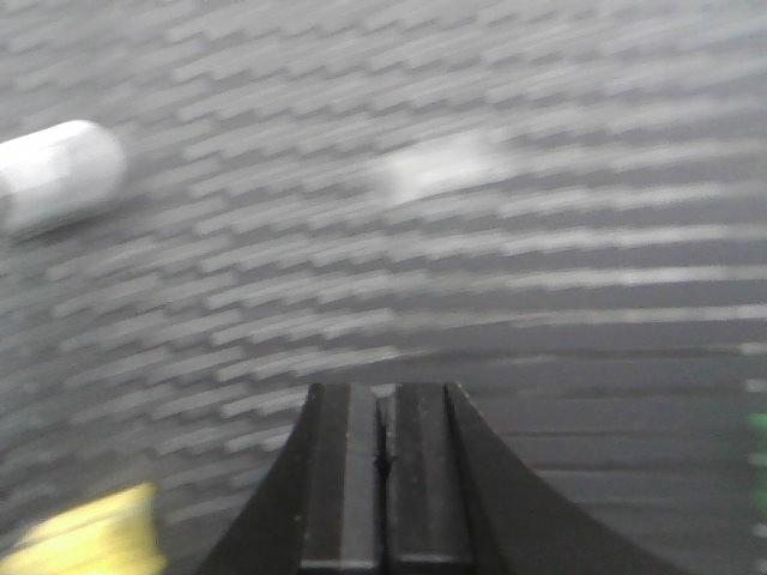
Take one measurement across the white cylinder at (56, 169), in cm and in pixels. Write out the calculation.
Actual size ≈ 3.7 cm
Edge pixels: (43, 129), (72, 219)
Apparent size = √((72 − 43)² + (219 − 129)²) = 95 px
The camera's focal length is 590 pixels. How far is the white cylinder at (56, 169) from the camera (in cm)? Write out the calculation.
Depth = focal length × actual size / apparent size = 590 × 3.7 / 95 = 23.0 cm
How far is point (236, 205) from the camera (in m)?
0.249
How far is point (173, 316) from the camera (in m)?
0.263
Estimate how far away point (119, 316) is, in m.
0.265
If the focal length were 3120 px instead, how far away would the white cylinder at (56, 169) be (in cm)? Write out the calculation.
Depth = focal length × actual size / apparent size = 3120 × 3.7 / 95 = 121.5 cm
